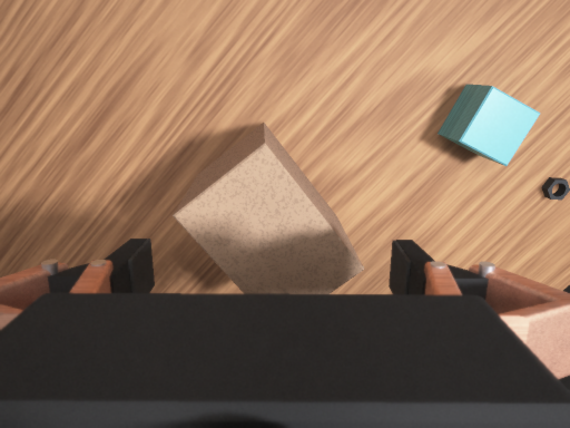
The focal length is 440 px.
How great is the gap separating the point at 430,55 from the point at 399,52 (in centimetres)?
1.8

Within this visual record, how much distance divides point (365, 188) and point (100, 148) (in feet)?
0.531

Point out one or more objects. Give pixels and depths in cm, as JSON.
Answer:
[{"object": "box", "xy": [267, 222], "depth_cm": 19.4}, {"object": "nut", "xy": [560, 191], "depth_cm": 28.0}, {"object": "block", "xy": [489, 123], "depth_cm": 23.4}]

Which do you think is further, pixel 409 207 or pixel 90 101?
pixel 409 207

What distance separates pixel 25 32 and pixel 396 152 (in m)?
0.220

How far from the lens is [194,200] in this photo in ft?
0.623

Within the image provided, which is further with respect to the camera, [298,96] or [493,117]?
[298,96]

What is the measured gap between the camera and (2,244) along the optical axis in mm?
275

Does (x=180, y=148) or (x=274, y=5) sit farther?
(x=180, y=148)

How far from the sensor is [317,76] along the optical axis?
0.253 m

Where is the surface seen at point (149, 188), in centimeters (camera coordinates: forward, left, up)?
(26.9, 8.3, 1.5)

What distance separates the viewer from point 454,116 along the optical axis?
25.4 cm

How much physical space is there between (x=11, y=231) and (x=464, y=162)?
0.934 ft

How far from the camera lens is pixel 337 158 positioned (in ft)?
0.882

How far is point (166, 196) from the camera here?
271mm

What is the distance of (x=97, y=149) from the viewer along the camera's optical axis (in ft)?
0.852

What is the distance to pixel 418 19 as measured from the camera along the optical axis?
247 millimetres

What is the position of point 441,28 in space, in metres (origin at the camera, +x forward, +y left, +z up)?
(0.249, -0.089, 0.105)
